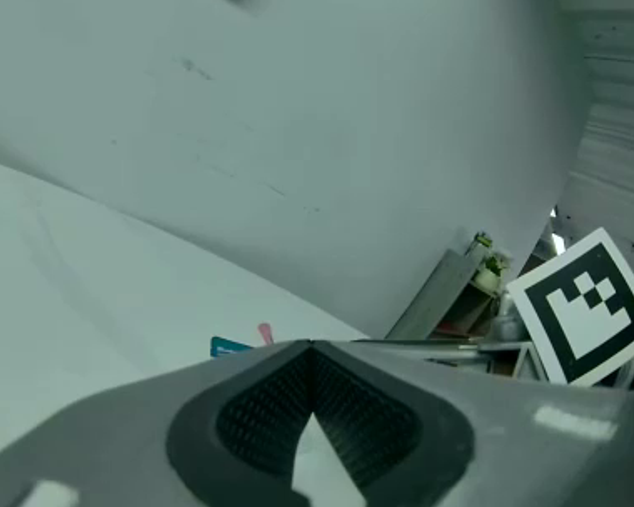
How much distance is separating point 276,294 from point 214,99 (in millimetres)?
402

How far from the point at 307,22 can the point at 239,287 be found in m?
0.539

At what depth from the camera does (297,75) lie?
1.389 ft

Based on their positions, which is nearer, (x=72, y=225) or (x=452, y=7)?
(x=72, y=225)

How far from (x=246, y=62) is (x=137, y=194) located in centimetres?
32.8

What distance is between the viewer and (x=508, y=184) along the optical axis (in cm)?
88.9

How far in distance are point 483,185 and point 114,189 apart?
3.602 ft

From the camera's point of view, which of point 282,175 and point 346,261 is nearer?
point 282,175

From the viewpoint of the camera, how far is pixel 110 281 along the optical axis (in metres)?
0.277

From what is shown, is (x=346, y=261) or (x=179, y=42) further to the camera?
(x=346, y=261)

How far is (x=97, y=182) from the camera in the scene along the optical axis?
367mm

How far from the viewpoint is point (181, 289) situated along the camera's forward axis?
356 mm

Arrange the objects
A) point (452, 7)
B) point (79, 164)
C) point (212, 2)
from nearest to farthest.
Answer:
point (212, 2) < point (79, 164) < point (452, 7)

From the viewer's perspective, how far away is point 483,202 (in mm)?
862

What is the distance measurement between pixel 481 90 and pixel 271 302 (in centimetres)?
86.4

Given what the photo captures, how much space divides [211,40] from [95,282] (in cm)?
43.6

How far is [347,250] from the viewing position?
69.0 centimetres

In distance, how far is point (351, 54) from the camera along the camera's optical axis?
0.437 metres

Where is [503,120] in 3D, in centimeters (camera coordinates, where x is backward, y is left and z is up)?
(-71.7, -68.1, 45.5)

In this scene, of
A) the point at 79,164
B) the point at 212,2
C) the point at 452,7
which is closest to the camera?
the point at 212,2

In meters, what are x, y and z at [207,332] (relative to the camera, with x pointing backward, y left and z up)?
(-0.318, 0.144, -0.109)

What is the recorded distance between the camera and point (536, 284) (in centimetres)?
10.6

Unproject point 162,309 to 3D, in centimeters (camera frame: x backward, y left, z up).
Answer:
(-30.0, 20.1, -7.8)
